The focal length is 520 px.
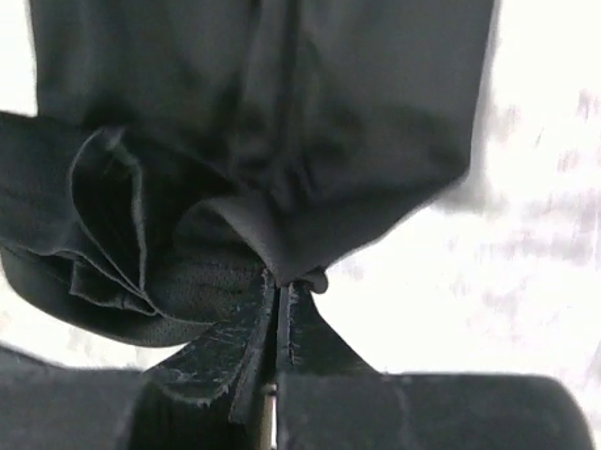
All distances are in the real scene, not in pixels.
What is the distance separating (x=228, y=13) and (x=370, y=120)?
0.244ft

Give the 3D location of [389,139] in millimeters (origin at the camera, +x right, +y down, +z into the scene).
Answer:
(34, -33, 199)

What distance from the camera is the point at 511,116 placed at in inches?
7.36

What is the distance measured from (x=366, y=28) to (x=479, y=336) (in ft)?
0.442

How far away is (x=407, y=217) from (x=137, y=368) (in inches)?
7.88

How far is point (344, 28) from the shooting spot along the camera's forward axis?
19.3cm

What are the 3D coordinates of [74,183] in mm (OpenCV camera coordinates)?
(-73, -14, 164)

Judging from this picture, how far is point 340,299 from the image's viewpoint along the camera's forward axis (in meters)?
0.241

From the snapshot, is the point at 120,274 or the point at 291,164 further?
the point at 291,164

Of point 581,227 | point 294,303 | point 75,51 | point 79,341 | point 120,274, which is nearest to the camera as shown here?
point 294,303

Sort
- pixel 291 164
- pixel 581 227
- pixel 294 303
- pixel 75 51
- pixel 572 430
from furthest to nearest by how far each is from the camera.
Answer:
pixel 75 51
pixel 291 164
pixel 581 227
pixel 294 303
pixel 572 430

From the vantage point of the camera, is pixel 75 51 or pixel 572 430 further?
pixel 75 51

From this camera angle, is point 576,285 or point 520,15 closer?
point 520,15

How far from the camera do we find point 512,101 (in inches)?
7.29

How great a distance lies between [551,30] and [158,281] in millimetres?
155

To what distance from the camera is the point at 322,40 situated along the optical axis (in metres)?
0.200

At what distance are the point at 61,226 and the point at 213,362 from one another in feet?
0.370

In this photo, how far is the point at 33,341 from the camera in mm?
351

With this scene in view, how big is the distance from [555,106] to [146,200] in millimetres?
143

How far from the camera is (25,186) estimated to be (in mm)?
176

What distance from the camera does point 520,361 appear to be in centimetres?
21.7

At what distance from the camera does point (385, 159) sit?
0.202 m

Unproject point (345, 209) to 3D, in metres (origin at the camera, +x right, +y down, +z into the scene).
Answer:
(0.018, -0.006, 0.210)
